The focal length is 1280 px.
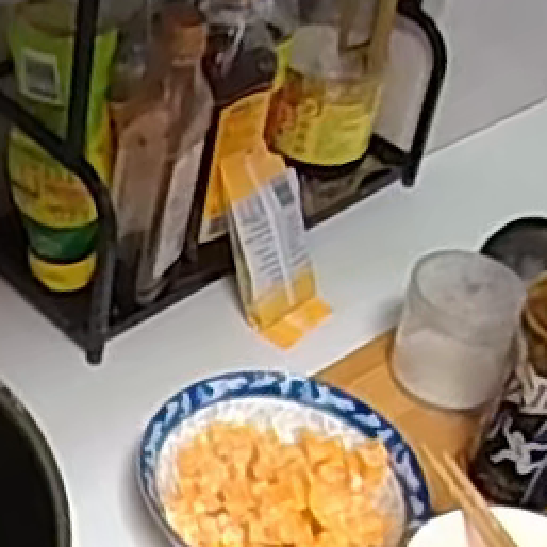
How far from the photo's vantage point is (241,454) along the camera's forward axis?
84.1 centimetres

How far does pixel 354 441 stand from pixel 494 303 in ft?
0.463

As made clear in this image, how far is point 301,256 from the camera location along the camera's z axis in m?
1.015

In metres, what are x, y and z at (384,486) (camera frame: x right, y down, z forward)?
(0.070, 0.137, 0.845)

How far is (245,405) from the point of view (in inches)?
34.55

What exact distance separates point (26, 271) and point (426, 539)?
0.357 metres

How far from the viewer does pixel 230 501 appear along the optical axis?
32.17 inches

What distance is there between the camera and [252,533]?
0.800m

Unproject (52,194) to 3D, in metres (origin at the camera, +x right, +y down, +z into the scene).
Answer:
(-0.158, -0.056, 0.908)

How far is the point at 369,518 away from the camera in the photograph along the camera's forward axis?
2.667ft

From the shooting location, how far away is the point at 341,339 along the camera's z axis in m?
1.042

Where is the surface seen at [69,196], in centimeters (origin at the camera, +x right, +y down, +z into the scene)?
(-14.5, -5.4, 89.8)

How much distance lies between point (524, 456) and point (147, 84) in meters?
0.354

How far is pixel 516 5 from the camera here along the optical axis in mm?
1222

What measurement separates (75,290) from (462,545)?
0.335 metres

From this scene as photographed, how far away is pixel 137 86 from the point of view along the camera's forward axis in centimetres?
90.5

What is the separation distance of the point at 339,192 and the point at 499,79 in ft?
0.772
